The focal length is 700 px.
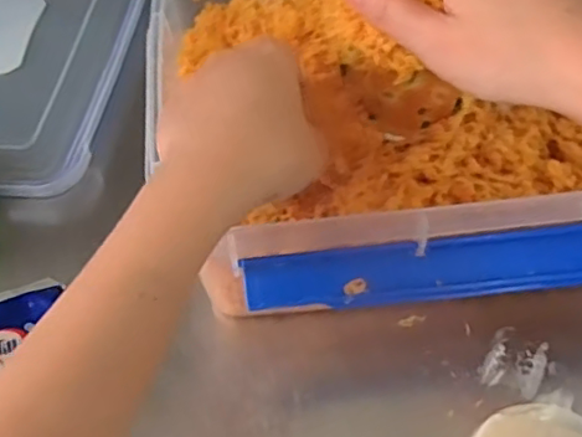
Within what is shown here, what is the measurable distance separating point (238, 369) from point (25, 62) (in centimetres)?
33.9

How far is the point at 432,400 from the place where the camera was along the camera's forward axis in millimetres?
404

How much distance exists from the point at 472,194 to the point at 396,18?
0.343 ft

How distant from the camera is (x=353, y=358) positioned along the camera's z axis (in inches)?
16.56

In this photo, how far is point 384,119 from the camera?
1.275 feet

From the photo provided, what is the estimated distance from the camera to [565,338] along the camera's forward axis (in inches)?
16.63

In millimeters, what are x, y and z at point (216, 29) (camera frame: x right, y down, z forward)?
(-51, -127, 473)

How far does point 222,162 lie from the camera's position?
0.917ft

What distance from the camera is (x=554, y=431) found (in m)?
0.38

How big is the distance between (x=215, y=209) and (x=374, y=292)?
0.391 ft

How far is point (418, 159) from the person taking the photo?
14.90 inches

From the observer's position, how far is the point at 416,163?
0.38 metres

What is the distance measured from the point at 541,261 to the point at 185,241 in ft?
0.67

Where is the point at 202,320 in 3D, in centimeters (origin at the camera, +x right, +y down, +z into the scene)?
(-5.7, 6.7, 44.5)

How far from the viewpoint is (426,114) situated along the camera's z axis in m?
0.39

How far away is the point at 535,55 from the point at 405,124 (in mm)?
101

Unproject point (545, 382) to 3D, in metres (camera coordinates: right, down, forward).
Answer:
(0.148, 0.097, 0.410)
